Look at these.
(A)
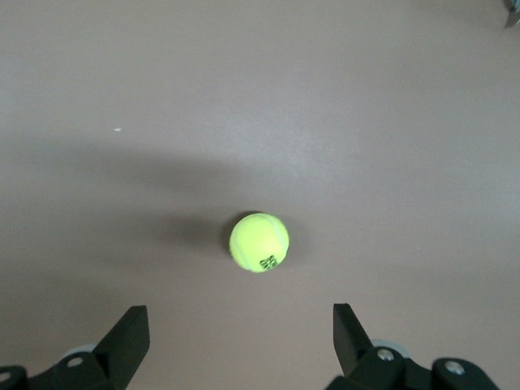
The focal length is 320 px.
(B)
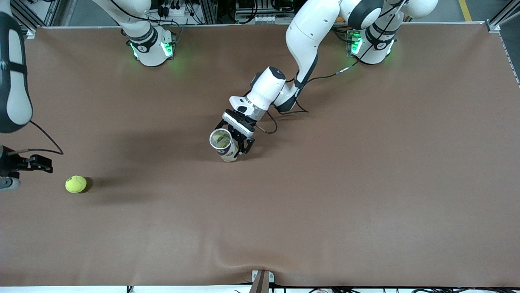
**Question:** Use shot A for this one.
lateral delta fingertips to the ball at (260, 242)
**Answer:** right by 0.4 in

